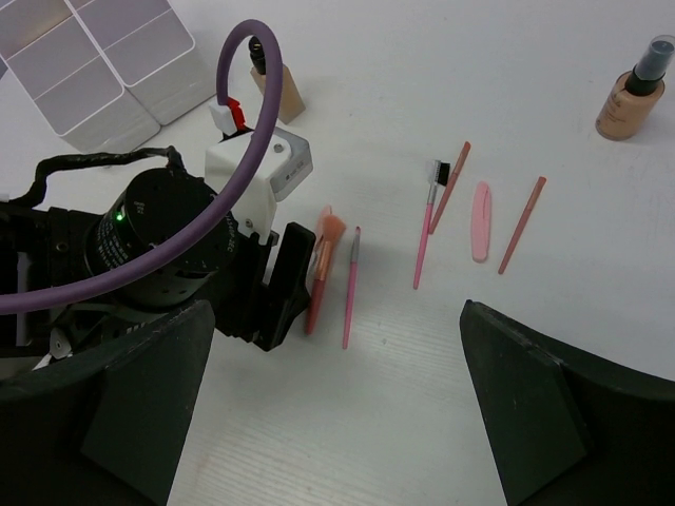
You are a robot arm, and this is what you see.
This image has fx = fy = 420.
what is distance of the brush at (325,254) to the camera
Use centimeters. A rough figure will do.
40 centimeters
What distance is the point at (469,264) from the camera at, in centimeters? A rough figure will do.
37 centimeters
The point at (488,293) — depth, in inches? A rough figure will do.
14 inches
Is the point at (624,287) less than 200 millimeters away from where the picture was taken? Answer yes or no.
no
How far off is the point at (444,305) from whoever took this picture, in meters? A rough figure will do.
0.36 meters
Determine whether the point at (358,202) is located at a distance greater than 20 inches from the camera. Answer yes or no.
no
